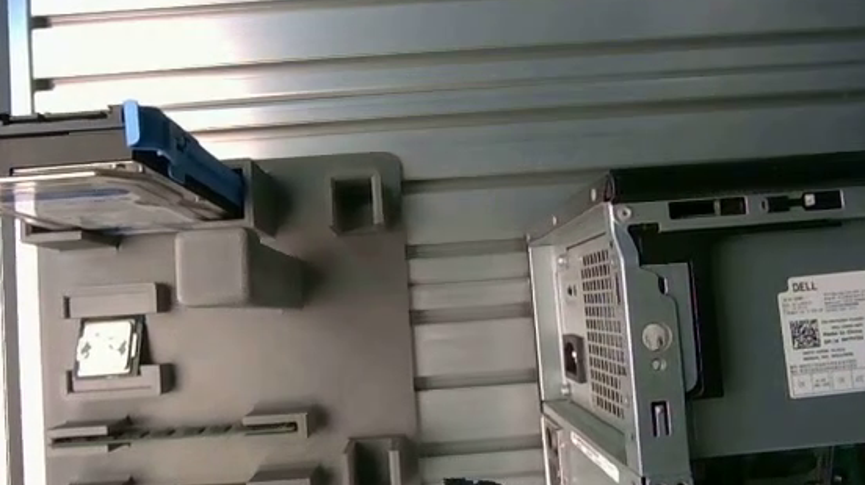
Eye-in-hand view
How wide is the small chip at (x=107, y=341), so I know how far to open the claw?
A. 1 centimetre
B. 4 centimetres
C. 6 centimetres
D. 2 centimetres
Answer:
B
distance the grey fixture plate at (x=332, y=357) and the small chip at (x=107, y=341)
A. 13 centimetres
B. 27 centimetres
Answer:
A
